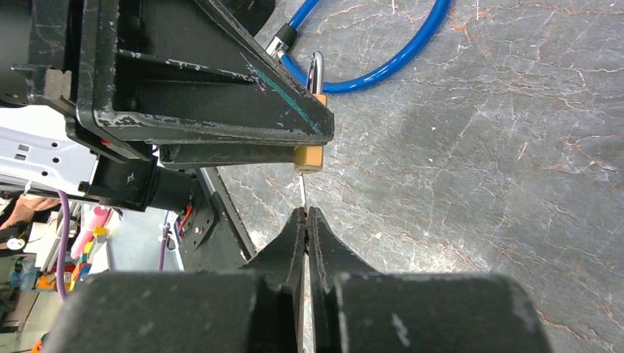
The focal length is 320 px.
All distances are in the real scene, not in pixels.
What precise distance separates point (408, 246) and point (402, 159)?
0.07 meters

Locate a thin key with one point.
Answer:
(303, 193)

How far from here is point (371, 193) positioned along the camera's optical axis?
0.905ft

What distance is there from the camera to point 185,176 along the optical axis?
486mm

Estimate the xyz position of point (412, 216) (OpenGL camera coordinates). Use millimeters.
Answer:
(79, -30, -245)

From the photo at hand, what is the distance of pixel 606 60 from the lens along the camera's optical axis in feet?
0.61

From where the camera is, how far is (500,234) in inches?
7.89

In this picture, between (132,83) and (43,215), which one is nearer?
(132,83)

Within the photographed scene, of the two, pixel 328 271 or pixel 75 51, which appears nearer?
pixel 328 271

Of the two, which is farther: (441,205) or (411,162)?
(411,162)

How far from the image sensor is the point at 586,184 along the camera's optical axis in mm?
177

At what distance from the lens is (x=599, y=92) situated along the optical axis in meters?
0.18

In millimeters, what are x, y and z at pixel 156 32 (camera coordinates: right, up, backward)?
(-58, 54, -118)

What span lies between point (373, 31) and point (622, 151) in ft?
0.76

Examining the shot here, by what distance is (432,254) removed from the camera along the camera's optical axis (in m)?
0.23

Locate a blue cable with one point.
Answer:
(388, 70)

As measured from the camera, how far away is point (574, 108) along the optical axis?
19.0cm

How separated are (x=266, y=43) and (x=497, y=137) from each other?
0.37m

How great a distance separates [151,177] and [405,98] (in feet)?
1.15
